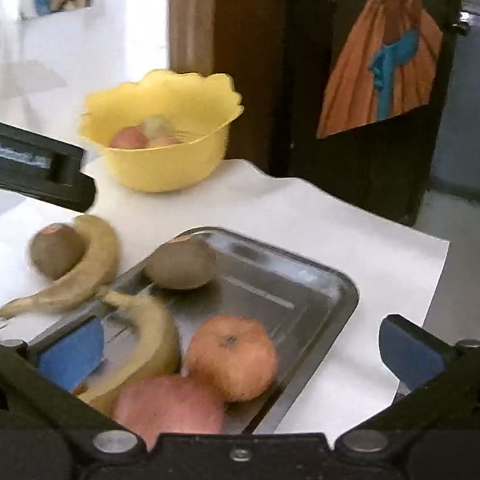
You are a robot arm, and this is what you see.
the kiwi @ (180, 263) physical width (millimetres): 49
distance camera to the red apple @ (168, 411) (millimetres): 228
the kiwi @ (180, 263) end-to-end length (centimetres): 7.1
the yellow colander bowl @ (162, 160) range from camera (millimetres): 477
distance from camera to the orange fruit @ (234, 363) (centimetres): 27.4
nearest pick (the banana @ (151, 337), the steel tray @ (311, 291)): banana
